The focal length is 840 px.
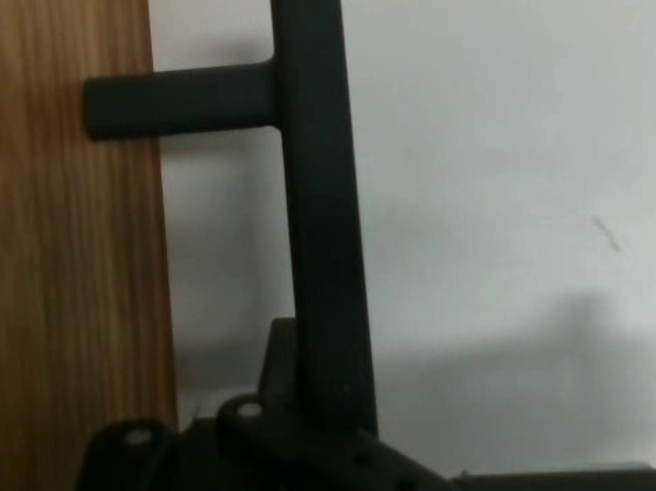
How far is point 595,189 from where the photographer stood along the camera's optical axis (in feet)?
0.658

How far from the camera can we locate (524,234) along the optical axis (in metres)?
0.200

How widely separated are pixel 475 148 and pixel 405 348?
0.051m

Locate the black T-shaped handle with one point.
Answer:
(316, 207)

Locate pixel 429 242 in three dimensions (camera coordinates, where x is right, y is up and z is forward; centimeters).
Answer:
(2.4, 0.1, 20.0)

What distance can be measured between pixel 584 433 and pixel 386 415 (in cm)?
4.8

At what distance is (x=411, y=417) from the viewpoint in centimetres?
20.1

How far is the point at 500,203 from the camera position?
7.88 inches

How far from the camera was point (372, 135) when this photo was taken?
0.200 metres

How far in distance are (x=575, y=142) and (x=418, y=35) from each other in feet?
0.149

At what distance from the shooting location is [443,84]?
20.0 centimetres

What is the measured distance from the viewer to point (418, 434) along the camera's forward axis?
0.201 metres

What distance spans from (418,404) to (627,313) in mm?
55

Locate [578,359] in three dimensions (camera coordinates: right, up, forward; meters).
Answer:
(0.060, -0.027, 0.201)

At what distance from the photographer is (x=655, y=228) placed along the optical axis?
201 millimetres
